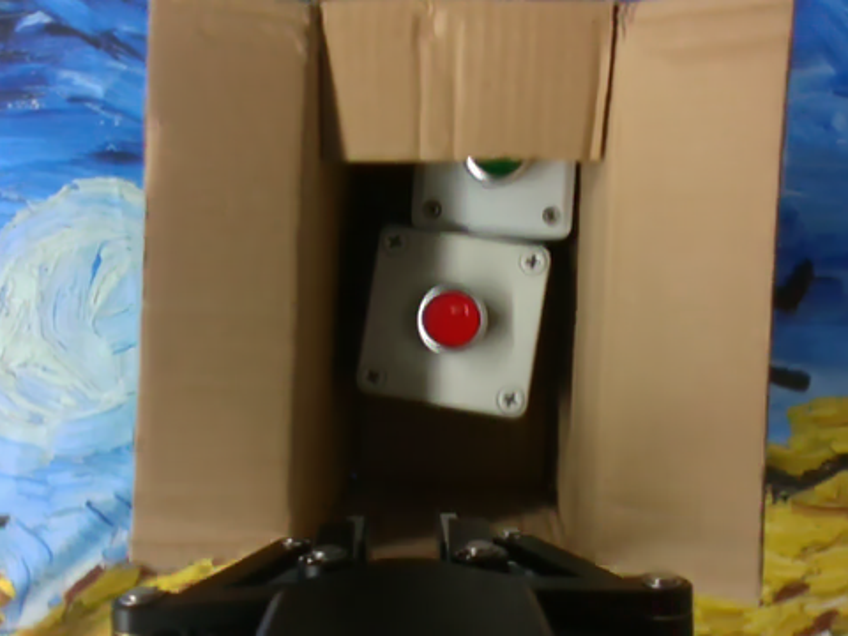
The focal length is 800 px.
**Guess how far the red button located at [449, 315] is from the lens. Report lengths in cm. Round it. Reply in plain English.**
The range from the camera to the red button located at [449, 315] is 32 cm.

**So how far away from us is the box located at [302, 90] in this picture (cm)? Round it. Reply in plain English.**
From where the picture was taken, the box located at [302, 90] is about 28 cm away.

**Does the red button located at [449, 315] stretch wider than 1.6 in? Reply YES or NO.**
NO

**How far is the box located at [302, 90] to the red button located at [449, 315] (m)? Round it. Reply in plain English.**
Measured in 3D, the distance from the box located at [302, 90] to the red button located at [449, 315] is 0.10 m.

